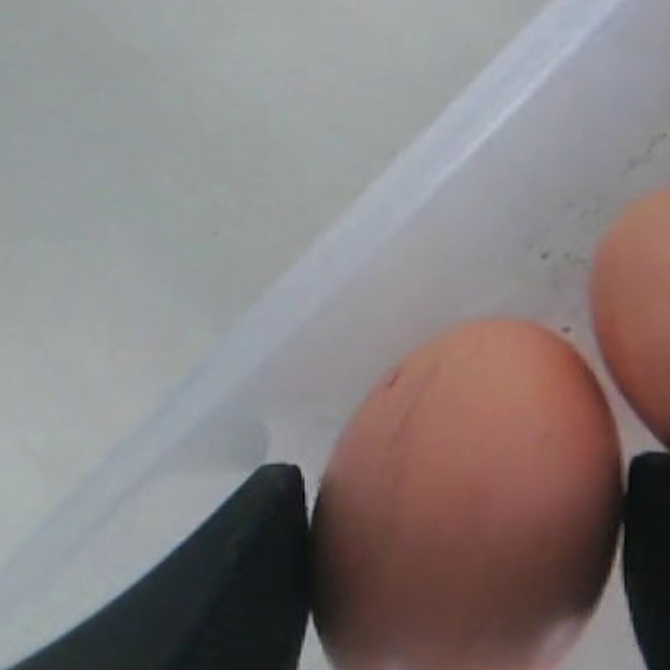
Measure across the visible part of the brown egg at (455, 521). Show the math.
Actual size: about 4.1 cm
Endpoints: (313, 521), (618, 521)
Size in the image = 618 - 313 = 305 px
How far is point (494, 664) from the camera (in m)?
0.100
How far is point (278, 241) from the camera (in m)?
0.167
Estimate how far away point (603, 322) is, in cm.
11.7
